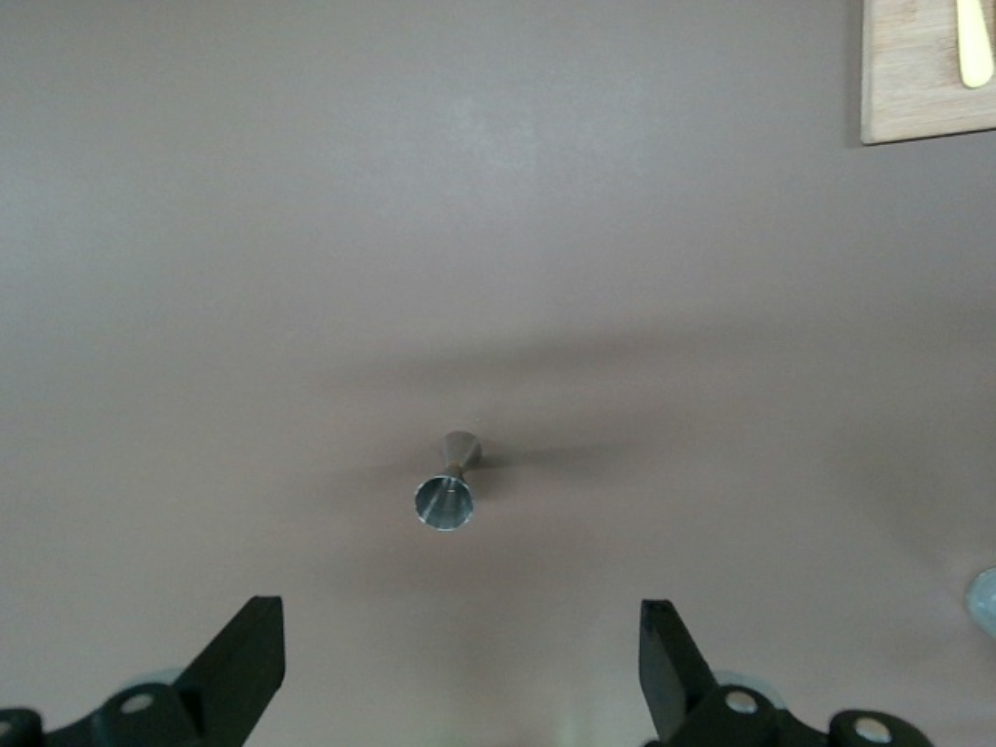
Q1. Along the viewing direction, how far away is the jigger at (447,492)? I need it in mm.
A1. 485 mm

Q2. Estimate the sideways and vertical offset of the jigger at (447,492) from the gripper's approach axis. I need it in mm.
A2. 36 mm to the left and 56 mm down

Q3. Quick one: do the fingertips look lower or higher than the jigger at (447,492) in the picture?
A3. lower

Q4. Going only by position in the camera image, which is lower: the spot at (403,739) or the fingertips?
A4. the spot at (403,739)

